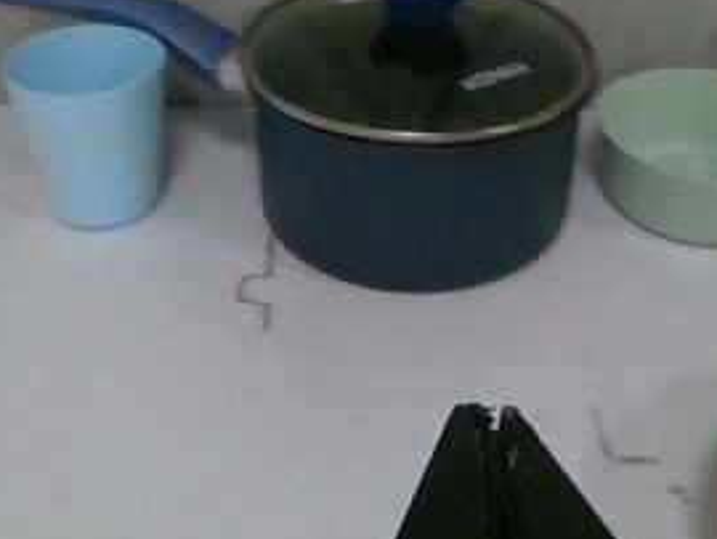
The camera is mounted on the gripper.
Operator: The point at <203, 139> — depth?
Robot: Approximately 61.5 cm.
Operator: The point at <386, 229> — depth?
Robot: Approximately 47.7 cm.
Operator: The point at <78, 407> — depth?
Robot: Approximately 44.5 cm.
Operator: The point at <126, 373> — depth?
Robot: Approximately 46.1 cm.
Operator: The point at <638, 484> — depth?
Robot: Approximately 40.9 cm.
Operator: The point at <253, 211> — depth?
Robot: Approximately 55.8 cm.
